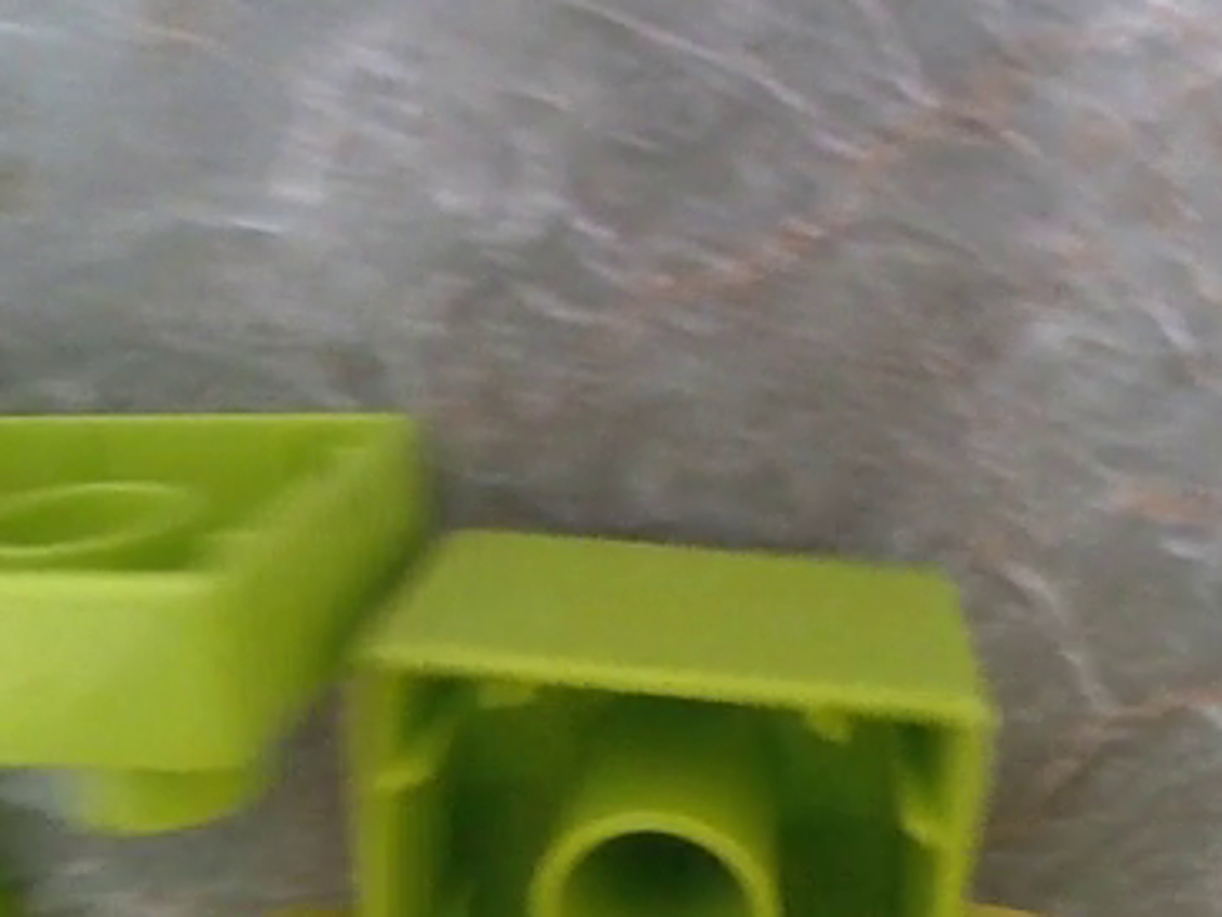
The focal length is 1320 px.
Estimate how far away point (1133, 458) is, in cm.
8.2
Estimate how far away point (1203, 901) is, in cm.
9.0
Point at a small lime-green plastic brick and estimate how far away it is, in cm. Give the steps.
Pixel: (673, 683)
Opposite edges: (360, 910), (961, 910)
Apparent size = 961 - 360 = 601 px
Physical size ≈ 3.3 cm
Depth = focal length * physical size / apparent size = 1320 * 3.3 / 601 = 7.2 cm
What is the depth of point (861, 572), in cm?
8.2
